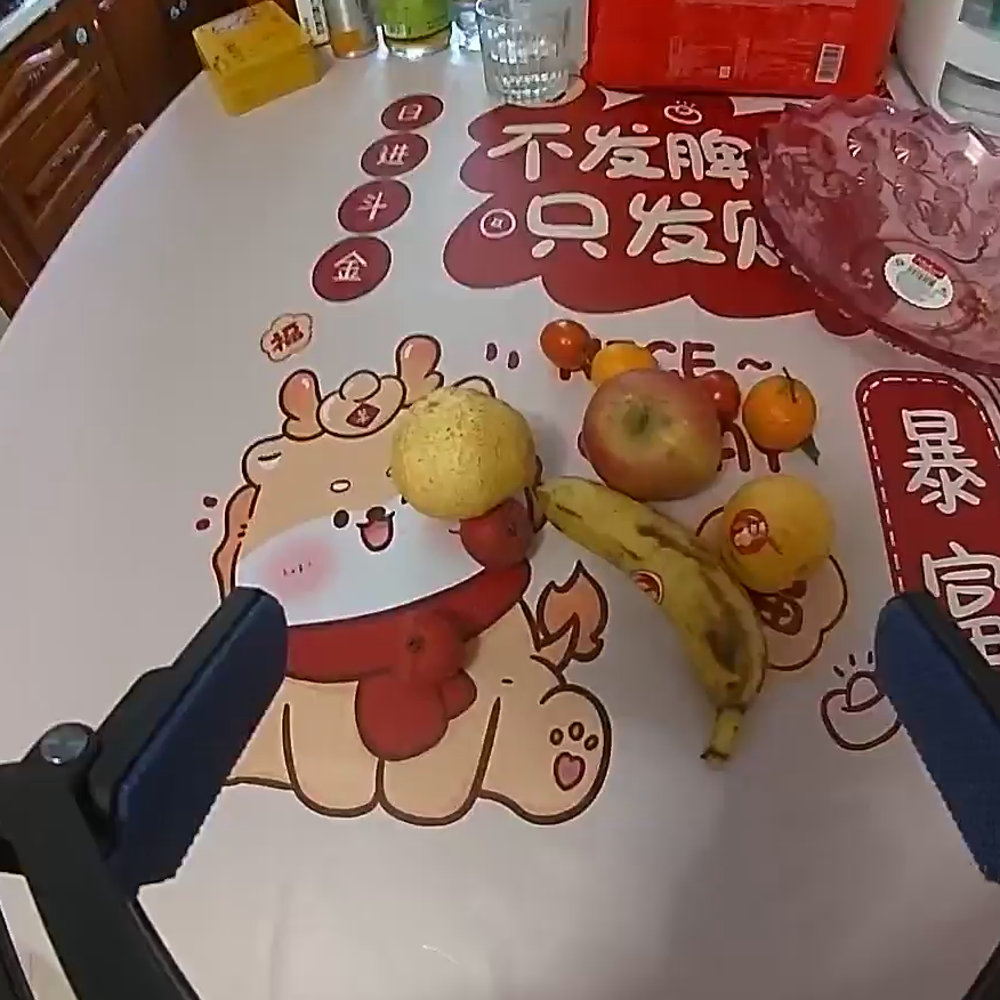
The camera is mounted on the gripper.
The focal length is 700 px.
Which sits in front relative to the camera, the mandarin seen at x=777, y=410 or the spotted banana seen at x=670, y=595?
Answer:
The spotted banana, I think.
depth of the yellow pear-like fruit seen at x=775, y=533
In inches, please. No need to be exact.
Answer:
Somewhere near 11 in.
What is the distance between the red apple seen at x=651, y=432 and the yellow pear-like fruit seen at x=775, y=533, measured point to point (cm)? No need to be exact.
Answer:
Straight line: 7 cm.
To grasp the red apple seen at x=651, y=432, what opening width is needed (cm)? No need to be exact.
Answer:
Approximately 7 cm.
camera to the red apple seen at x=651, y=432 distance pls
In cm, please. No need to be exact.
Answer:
Its depth is about 32 cm.
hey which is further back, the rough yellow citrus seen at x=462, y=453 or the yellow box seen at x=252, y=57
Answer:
I think the yellow box.
